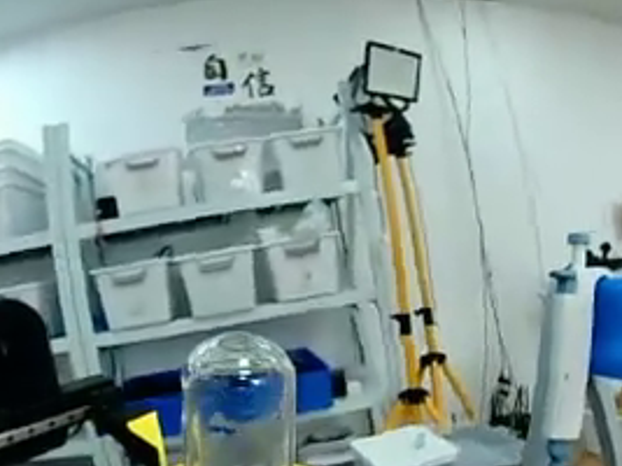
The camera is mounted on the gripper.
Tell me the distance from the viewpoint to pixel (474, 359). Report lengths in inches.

100 in

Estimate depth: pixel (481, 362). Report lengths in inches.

100 in

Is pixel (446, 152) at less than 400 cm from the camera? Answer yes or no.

yes

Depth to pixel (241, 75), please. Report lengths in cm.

247 cm

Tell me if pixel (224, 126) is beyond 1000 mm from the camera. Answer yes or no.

yes

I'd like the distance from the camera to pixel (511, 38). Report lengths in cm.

290 cm

